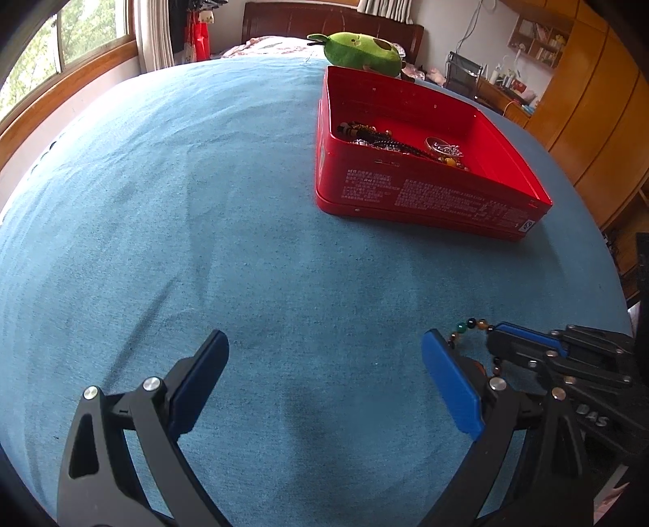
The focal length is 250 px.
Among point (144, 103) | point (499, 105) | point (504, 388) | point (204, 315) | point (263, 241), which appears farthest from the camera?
point (499, 105)

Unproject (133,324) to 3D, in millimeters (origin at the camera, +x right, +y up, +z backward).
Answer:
(-132, -39, -130)

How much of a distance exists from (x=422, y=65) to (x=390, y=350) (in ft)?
10.050

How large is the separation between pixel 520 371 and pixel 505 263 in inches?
4.41

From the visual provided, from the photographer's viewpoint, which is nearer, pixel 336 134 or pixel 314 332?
pixel 314 332

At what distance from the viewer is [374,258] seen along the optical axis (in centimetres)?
18.7

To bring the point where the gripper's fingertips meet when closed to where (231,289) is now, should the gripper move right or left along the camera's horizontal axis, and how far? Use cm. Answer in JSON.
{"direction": "left", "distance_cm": 6.2}

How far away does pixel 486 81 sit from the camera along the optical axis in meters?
1.612

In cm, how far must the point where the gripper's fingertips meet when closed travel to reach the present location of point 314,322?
2.5

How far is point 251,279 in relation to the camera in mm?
163

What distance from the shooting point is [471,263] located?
202 mm

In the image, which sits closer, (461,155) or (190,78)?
(461,155)

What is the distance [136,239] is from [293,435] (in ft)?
0.618

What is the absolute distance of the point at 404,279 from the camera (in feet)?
0.597

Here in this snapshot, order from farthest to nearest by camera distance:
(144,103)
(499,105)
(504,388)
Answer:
(499,105) → (144,103) → (504,388)

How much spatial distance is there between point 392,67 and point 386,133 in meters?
0.307

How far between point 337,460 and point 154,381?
111 millimetres

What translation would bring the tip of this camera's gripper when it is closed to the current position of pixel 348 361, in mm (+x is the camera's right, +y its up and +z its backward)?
(14, -24, -16)

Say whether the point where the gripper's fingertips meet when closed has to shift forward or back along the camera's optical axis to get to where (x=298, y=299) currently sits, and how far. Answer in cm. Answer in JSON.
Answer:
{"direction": "forward", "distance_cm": 3.0}

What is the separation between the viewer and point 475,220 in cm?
20.4

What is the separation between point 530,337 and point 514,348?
1.3 centimetres

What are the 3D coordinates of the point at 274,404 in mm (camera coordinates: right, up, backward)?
(-30, -80, -127)

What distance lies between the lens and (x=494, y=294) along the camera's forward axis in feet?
0.620

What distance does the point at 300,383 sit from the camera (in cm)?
13.5

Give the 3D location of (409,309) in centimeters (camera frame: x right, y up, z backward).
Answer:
(6.0, -3.0, -17.0)

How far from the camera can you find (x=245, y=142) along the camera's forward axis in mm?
240

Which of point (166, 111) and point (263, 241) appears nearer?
point (263, 241)
